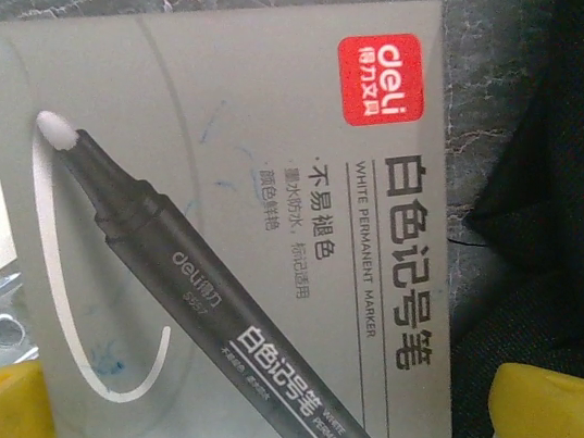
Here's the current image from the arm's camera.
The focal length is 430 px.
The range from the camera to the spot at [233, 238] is 7.6 cm.
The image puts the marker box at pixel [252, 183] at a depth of 7.5 cm.
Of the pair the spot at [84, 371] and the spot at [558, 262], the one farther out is the spot at [558, 262].
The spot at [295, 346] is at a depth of 8.1 cm.
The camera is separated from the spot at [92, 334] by 7.5 cm.
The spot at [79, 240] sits 7.2 cm from the camera.
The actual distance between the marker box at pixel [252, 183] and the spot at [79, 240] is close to 3.2 cm.
